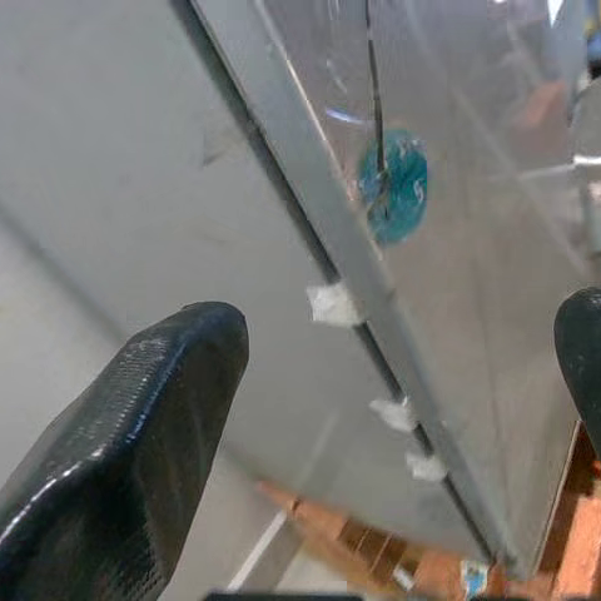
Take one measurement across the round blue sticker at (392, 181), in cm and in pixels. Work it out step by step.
Physical size ≈ 7.3 cm
Edges: (392, 129), (392, 243)
Size in the image = 243 - 129 = 114 px
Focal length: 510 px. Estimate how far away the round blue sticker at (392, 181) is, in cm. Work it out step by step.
Depth = focal length · physical size / size in the image = 510 · 7.3 / 114 = 32.7 cm
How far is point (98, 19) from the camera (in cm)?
26.0
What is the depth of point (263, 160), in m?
0.281
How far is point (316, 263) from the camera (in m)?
0.328
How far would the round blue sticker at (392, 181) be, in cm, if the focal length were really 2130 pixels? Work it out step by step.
Depth = focal length · physical size / size in the image = 2130 · 7.3 / 114 = 136.4 cm
